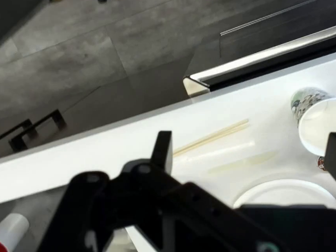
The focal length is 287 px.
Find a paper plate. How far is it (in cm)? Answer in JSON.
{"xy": [286, 184], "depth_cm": 53.4}
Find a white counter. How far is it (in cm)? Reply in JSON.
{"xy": [255, 105], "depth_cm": 50.8}
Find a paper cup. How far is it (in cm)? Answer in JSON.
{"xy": [309, 107], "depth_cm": 38.9}
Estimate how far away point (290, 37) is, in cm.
53.9
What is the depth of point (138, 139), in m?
0.553
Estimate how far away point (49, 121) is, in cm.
80.9
